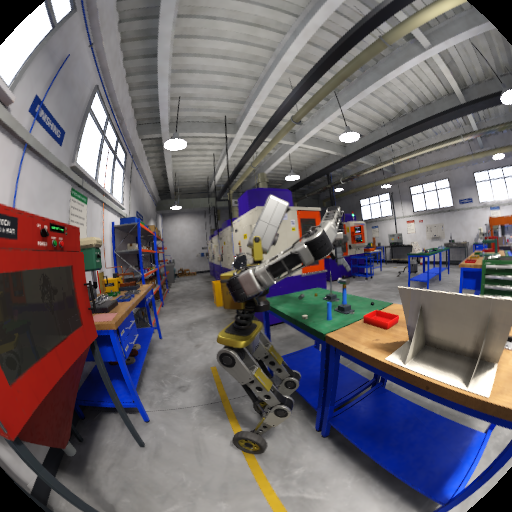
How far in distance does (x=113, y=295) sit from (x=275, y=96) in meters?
4.834

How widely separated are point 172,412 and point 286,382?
1.007m

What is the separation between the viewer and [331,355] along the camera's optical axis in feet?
2.744

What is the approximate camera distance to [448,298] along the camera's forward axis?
0.373 meters

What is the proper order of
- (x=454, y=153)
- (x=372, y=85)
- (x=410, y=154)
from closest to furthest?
(x=372, y=85)
(x=410, y=154)
(x=454, y=153)

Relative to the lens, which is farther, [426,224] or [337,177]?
[337,177]

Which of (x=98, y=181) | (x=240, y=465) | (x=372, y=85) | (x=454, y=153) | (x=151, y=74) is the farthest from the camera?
(x=454, y=153)

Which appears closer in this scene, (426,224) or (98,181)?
(98,181)

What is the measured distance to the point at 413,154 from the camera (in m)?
3.337

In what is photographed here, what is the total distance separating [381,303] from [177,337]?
2731 millimetres

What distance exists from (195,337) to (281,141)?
5353mm

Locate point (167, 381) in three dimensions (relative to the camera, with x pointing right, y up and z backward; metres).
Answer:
(-0.883, -1.253, -1.584)

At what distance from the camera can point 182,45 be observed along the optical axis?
5.725 ft

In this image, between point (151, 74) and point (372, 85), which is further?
point (372, 85)

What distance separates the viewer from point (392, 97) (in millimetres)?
2902

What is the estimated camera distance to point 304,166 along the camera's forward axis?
792.5 centimetres

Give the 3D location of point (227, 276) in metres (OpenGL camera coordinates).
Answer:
(-0.125, -0.090, -0.869)

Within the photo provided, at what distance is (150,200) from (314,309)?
7.431 metres

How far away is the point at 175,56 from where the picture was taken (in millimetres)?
1955

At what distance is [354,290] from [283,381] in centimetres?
416.6

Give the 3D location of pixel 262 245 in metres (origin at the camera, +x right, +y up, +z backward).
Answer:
(0.028, 0.045, -0.850)

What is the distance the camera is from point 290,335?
8.454ft

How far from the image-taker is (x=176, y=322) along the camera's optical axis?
3378 mm
